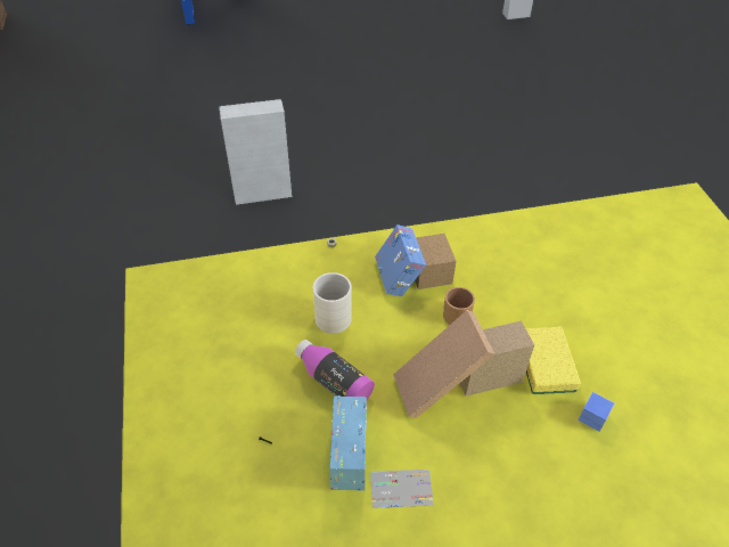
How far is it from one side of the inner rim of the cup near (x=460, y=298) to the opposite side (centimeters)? 4.4 cm.
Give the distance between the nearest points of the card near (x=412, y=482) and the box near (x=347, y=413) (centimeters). 0.8 cm.
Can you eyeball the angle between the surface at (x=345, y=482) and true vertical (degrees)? 0 deg.
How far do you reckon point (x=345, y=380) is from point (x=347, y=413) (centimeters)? 6.8 cm.
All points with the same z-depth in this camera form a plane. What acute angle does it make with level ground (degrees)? 42 deg.
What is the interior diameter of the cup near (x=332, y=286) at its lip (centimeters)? 5.7 cm.
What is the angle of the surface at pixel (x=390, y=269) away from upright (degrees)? 28 deg.
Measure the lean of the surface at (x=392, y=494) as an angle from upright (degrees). 90 deg.
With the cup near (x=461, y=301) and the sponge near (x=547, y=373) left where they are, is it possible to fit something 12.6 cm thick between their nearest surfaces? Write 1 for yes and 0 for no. 0
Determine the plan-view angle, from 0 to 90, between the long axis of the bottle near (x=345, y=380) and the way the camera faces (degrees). 49 deg.
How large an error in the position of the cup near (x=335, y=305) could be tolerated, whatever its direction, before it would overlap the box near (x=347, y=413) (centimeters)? 16.3 cm.
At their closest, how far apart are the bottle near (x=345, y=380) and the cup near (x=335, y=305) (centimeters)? 4.7 cm.
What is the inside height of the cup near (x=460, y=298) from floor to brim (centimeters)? 4.4 cm.
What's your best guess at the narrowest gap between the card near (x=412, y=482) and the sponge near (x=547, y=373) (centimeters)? 21.5 cm.
